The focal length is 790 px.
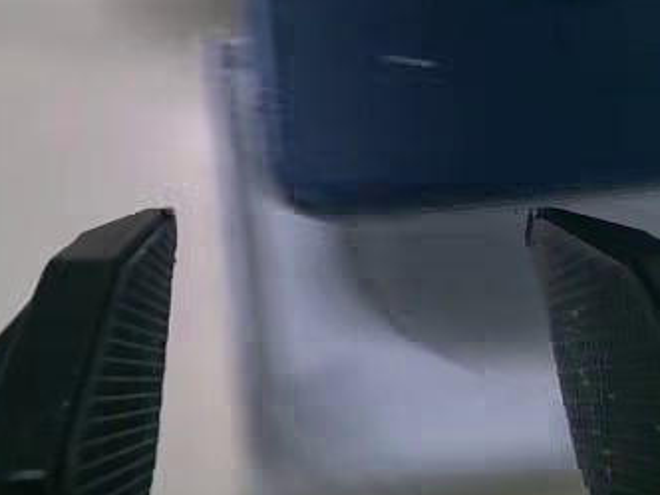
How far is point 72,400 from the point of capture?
0.06 meters

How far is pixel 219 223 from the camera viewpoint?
0.16 metres

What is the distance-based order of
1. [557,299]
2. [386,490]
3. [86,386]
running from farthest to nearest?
[386,490], [557,299], [86,386]

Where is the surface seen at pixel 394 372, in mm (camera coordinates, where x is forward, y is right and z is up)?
(144, 11, -22)

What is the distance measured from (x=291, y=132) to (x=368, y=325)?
0.05 metres

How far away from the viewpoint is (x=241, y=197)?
160mm

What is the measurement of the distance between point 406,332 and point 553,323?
51mm

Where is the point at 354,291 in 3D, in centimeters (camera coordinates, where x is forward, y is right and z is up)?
(15.1, 0.5, -0.8)

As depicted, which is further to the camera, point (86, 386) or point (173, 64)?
point (173, 64)

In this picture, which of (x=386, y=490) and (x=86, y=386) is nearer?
(x=86, y=386)

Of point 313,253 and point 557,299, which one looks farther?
point 313,253

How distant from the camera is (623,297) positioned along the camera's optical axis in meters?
0.08

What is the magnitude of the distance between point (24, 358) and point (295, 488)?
0.07 metres

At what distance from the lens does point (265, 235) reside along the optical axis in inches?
6.12

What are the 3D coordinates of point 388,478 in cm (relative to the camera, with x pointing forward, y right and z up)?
(13.4, 0.9, -3.8)

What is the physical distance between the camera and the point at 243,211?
15.8 centimetres

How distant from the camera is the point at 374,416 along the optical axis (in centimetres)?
13.9

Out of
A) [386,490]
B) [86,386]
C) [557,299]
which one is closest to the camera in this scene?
[86,386]

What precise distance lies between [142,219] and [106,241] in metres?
0.01

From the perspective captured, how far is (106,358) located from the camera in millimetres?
68

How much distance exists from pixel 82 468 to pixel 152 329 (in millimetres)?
24

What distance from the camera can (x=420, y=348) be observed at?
0.481ft

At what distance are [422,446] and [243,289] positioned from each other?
4.3 cm
